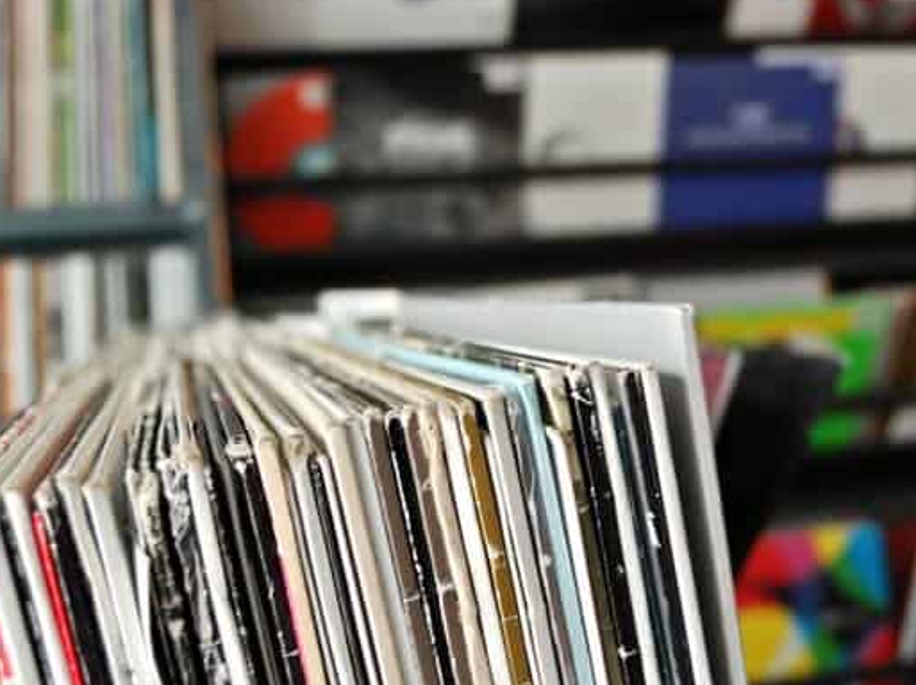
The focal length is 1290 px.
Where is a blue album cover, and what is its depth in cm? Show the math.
Pixel: (747, 132)
Edges: (682, 227), (800, 66)
Size in the image = sqrt((800 - 682)^2 + (227 - 66)^2) = 200 px
Physical size: about 36.0 cm
Distance from the camera = focal length * physical size / size in the image = 1290 * 36.0 / 200 = 232.2 cm
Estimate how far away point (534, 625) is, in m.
0.95
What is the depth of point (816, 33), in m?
2.37
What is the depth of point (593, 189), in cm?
231.6
